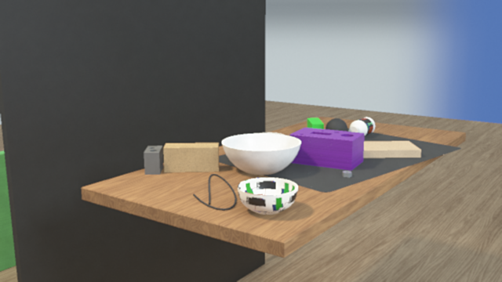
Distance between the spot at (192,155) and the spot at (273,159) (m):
0.201
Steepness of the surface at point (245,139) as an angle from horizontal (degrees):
73
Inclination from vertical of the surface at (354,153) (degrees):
0
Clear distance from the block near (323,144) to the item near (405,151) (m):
0.031
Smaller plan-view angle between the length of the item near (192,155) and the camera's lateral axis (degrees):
2
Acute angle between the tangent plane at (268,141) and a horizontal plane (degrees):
70
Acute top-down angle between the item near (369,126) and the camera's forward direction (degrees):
33
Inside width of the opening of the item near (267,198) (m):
0.110
